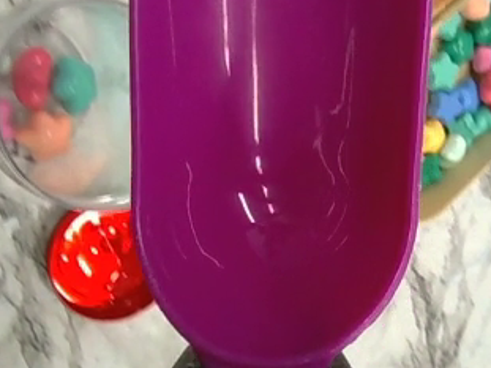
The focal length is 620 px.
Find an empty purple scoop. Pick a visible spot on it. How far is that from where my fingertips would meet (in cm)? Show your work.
Where the fingertips would meet: pixel (274, 359), depth ≈ 14.9 cm
Empty purple scoop: pixel (262, 133), depth ≈ 13.7 cm
Ahead = object depth − fingertip depth = 13.7 − 14.9 = -1.2 cm
Right of the fingertips ≈ -0.2 cm
Down from the fingertips ≈ -5.1 cm
Total distance = √(ahead² + right² + down²) = √((-1.2)² + (-0.2)² + (-5.1)²) = 5.2 cm
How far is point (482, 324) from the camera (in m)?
0.516
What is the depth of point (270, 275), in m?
0.136
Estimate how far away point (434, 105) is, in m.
0.395
